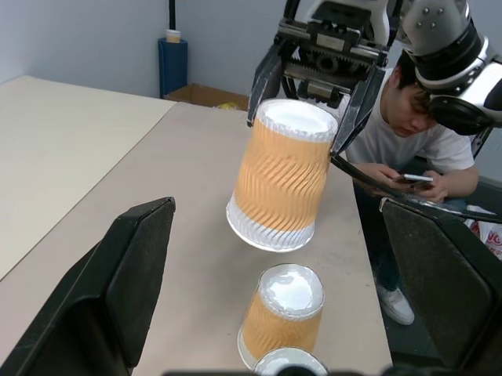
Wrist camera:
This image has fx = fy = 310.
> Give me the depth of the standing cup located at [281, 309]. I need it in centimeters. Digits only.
21.8
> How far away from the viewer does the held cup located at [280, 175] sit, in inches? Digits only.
7.8
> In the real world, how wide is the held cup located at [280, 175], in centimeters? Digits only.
5.9
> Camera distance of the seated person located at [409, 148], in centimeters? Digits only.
95.1
